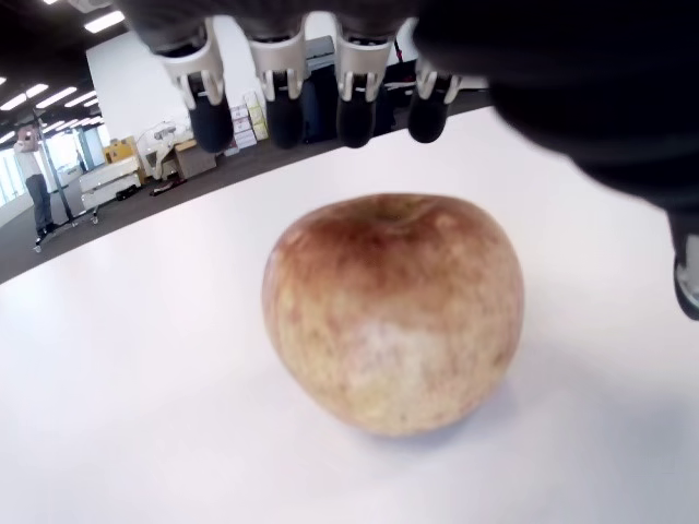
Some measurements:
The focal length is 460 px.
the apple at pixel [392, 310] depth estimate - 9.8 cm
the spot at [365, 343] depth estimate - 9.9 cm
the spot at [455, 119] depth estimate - 59.7 cm
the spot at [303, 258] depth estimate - 10.8 cm
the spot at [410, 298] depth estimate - 9.8 cm
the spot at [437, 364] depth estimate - 10.0 cm
